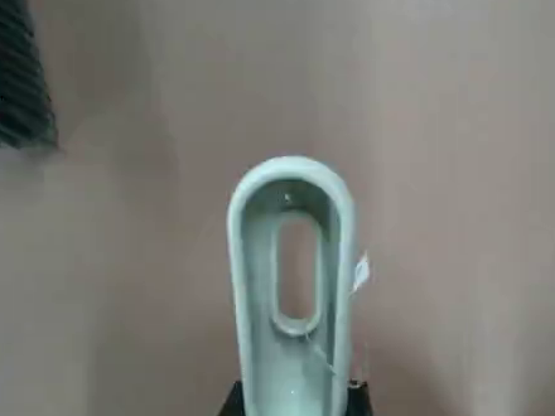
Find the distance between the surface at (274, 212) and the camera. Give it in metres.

Somewhere near 0.129 metres.

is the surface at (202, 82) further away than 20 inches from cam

No.

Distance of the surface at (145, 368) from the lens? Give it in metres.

Approximately 0.299 metres.

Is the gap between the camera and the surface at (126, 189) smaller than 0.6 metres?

Yes.

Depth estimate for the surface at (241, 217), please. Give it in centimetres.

Roughly 12.3 centimetres from the viewpoint.

